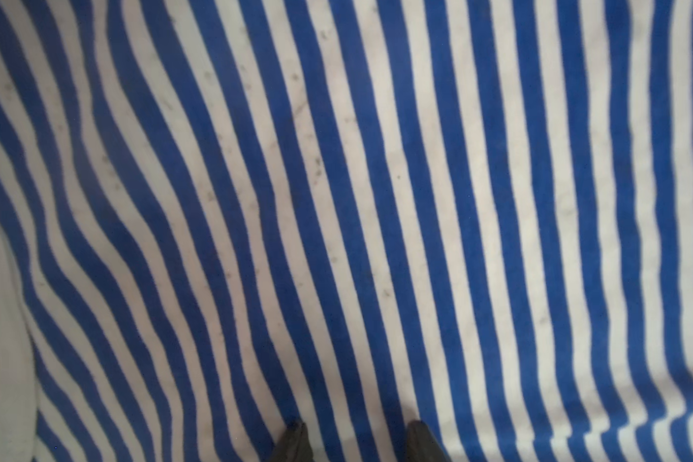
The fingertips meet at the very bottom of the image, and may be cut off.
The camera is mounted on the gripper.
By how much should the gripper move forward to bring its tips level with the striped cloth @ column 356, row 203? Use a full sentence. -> Depth-wise, along the approach, the striped cloth @ column 356, row 203 lies in front of the fingers by 1.3 centimetres.
